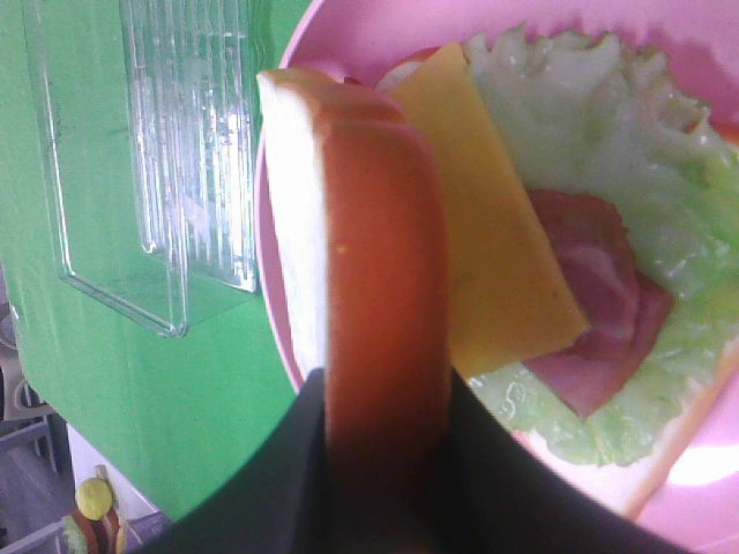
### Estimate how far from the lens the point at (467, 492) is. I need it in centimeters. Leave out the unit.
7.4

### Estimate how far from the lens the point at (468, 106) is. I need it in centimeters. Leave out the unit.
14.4

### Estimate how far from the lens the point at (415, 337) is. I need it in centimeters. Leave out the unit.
7.8

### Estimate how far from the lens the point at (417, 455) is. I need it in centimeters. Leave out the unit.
8.0

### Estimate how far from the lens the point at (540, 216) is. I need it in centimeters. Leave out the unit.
14.6

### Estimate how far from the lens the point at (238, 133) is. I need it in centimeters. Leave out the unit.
27.6

